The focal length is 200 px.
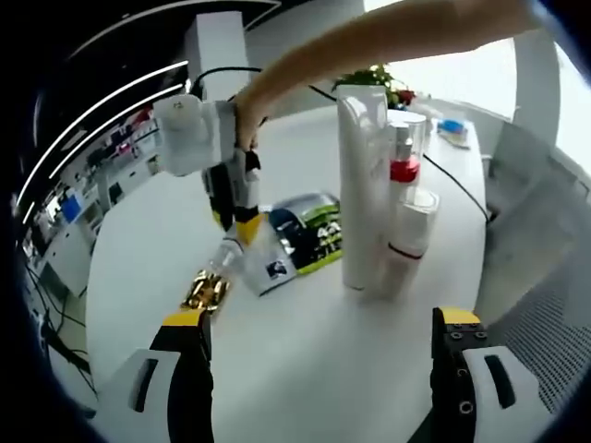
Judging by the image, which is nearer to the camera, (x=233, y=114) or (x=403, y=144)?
(x=403, y=144)

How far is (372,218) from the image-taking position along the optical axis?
0.370 feet

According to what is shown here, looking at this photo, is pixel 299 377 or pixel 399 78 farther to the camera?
pixel 399 78

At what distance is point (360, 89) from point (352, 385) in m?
0.205

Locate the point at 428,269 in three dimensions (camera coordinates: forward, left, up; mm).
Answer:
(203, -137, -51)

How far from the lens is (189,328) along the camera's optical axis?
7.3 centimetres

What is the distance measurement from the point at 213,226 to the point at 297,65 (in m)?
0.283

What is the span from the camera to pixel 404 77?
150.5 centimetres

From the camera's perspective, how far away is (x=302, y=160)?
1.580ft

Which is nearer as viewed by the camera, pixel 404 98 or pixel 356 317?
pixel 356 317

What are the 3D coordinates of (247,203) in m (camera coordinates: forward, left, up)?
(0.212, 0.077, 0.027)

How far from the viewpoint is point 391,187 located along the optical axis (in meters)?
0.130

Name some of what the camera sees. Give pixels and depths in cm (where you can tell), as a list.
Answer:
- tall white tube (361, 185): 9.6 cm
- square gold cap (207, 288): 21.4 cm
- red ring (404, 171)
- grey mesh chair (546, 322)
- potted plant (373, 78): 70.9 cm
- white table (306, 368): 14.2 cm

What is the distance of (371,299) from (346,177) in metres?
0.143

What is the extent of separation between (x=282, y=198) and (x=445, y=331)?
322 mm

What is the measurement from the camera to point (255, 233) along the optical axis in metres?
0.246

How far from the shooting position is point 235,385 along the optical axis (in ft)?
0.418

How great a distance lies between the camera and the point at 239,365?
14.5cm
